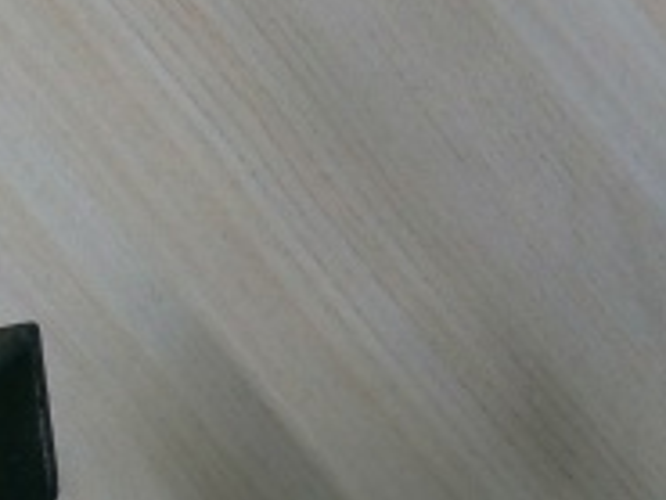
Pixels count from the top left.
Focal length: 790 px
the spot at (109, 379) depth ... 124 millimeters
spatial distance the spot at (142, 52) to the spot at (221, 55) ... 13 millimeters
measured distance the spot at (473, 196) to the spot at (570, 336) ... 28 millimeters
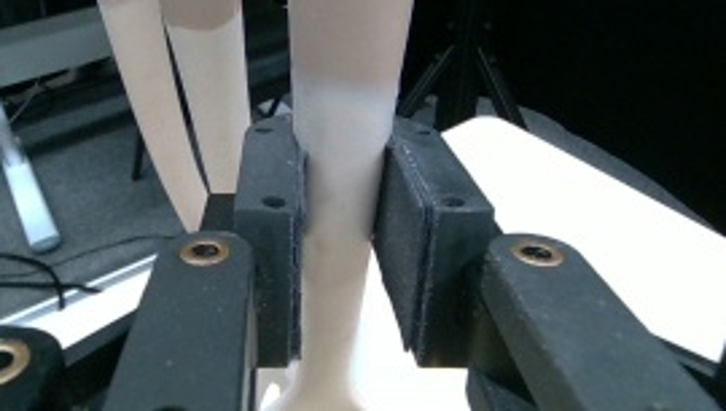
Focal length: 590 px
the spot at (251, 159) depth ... 93 millimeters
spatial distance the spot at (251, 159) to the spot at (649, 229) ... 496 millimeters
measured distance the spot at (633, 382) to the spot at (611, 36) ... 1361 millimeters
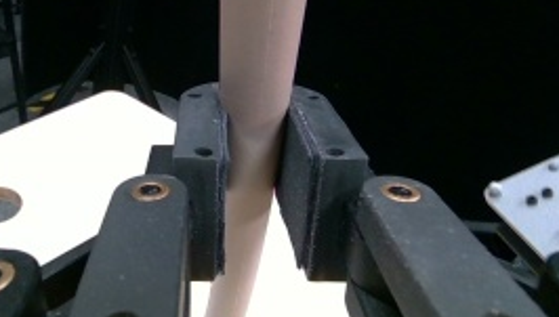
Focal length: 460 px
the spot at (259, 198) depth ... 111 millimeters
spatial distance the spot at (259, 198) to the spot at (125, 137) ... 456 millimeters
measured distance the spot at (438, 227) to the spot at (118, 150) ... 483 millimeters
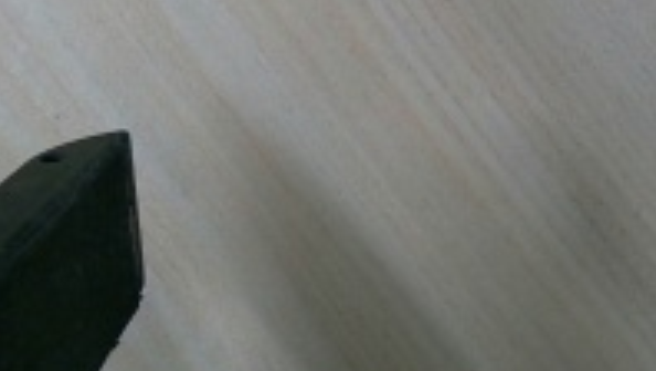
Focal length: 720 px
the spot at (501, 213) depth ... 122 millimeters
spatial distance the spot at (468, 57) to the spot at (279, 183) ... 39 millimeters
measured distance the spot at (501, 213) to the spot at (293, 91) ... 41 millimeters
